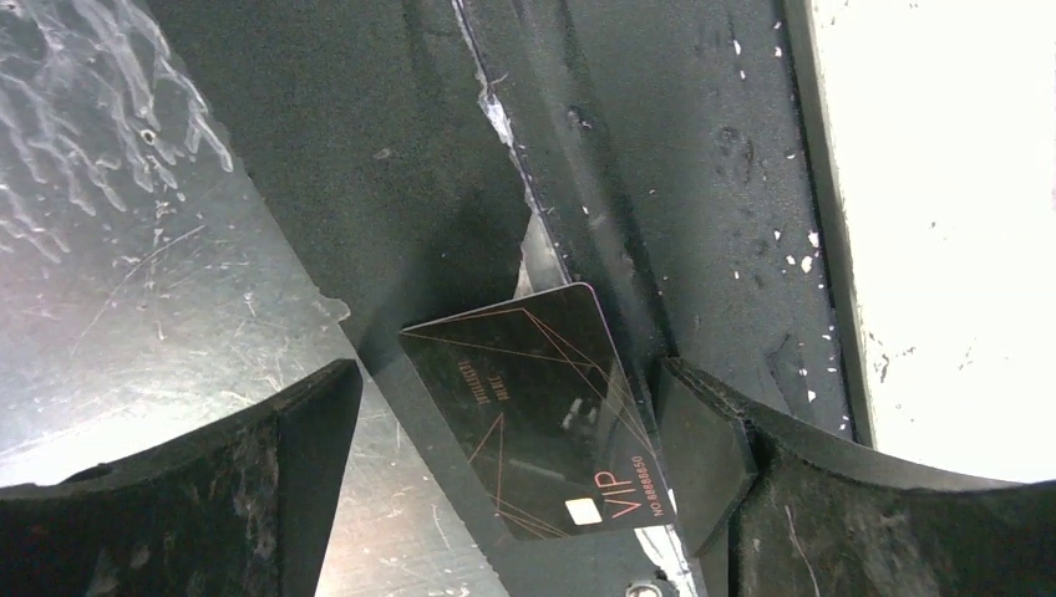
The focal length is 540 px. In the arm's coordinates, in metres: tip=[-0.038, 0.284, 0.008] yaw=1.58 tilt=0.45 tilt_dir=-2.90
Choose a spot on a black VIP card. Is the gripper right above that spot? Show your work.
Black VIP card: at (514, 361)
Going straight down, the gripper lands at: (507, 368)
Error right in the image: about 0.003 m
Error up in the image: about 0.006 m
Image right, in the arm's axes = (cos(yaw), sin(yaw)) = (cos(1.58), sin(1.58)) = (-0.009, 1.000)
Image up, in the arm's axes = (-sin(yaw), cos(yaw)) = (-1.000, -0.009)
Move = error right * image right + error up * image up = 0.003 * (-0.009, 1.000) + 0.006 * (-1.000, -0.009) = (-0.006, 0.003) m
New position = tip + move = (-0.038, 0.284) + (-0.006, 0.003) = (-0.044, 0.287) m
Distance to move = sqrt((-0.006)^2 + 0.003^2) = 0.007 m
Lined up (within 0.02 m)? 0.007 < 0.02, so yes
